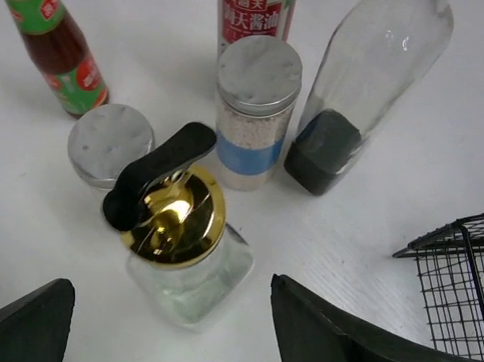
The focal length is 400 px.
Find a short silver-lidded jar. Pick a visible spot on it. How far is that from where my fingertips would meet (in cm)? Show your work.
Where the fingertips would meet: pixel (171, 285), depth ≈ 14.9 cm
Short silver-lidded jar: pixel (260, 66), depth ≈ 26.4 cm
Forward = object depth - fingertip depth = 26.4 - 14.9 = 11.5 cm
Right of the fingertips ≈ 5.5 cm
Down from the fingertips ≈ -13.2 cm
Straight-line distance = √(forward² + right² + down²) = √(11.5² + 5.5² + (-13.2)²) = 18.4 cm
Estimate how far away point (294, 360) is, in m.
0.119
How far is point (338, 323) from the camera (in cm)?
9.5
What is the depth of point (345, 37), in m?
0.226
